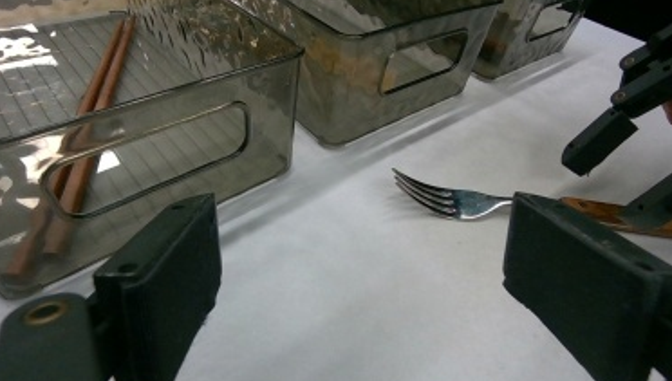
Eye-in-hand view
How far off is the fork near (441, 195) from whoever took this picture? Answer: About 233 millimetres.
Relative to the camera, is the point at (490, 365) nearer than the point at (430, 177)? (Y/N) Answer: Y.
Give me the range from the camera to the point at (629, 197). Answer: About 261 millimetres.
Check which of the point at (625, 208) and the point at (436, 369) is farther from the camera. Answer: The point at (625, 208).
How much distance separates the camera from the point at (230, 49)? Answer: About 234 millimetres.
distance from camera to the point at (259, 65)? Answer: About 169 millimetres.
